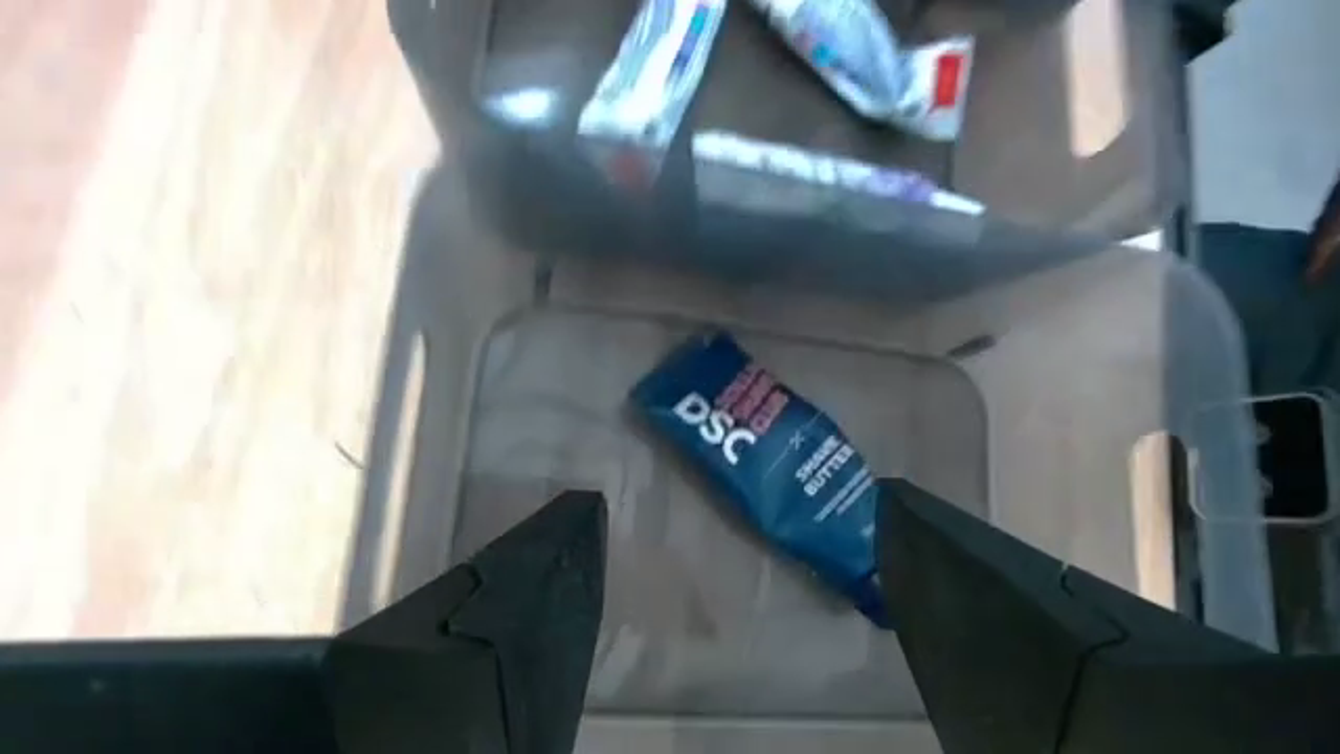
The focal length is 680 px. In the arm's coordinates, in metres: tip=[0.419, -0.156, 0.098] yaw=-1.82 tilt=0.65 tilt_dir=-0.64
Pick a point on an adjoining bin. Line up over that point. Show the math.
Adjoining bin: at (838, 235)
Spot straight below the gripper: (617, 526)
Gap right in the picture ≈ 0.041 m
Gap up in the picture ≈ 0.069 m
Picture right, in the arm's axes = (cos(yaw), sin(yaw)) = (cos(-1.82), sin(-1.82)) = (-0.247, -0.969)
Picture up, in the arm's axes = (-sin(yaw), cos(yaw)) = (0.969, -0.247)
Move = gap right × picture right + gap up × picture up = 0.041 × (-0.247, -0.969) + 0.069 × (0.969, -0.247) = (0.057, -0.057) m
New position = tip + move = (0.419, -0.156) + (0.057, -0.057) = (0.476, -0.213) m
Length of the move = √(0.057² + (-0.057)²) = 0.081 m
Lined up to begin with (within 0.02 m)? 0.081 ≥ 0.02, so no
